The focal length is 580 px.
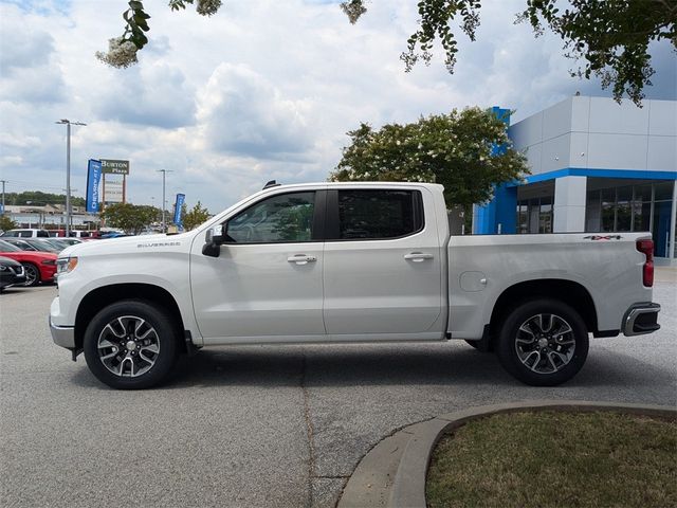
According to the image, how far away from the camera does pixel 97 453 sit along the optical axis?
4.16m

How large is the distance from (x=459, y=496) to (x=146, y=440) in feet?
7.92

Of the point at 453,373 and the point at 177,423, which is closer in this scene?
the point at 177,423

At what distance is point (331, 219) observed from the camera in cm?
586

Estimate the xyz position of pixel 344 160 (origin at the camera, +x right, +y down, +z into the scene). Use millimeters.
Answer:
(274, -4405, 27172)

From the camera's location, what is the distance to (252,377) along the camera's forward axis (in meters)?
6.31

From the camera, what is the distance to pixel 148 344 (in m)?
5.73

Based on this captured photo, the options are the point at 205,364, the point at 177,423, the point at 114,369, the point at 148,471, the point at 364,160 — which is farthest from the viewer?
the point at 364,160

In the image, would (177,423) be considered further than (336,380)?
No

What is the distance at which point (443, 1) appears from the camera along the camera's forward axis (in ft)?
15.5

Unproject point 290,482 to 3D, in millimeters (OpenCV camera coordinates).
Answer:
(-312, 1476, 3740)

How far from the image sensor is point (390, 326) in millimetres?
5758

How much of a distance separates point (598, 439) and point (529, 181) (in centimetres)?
2728

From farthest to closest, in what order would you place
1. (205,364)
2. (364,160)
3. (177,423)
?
(364,160) > (205,364) > (177,423)

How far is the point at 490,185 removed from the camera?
1015 inches

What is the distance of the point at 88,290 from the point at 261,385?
1.96 meters

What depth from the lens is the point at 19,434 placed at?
454 cm

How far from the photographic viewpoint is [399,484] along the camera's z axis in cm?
339

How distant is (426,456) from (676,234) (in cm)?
2763

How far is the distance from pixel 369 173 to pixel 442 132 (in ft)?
11.2

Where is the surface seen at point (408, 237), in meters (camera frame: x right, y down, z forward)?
(0.71, -0.16, 5.79)

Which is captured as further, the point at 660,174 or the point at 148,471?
the point at 660,174

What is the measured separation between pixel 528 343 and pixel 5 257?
1532 centimetres
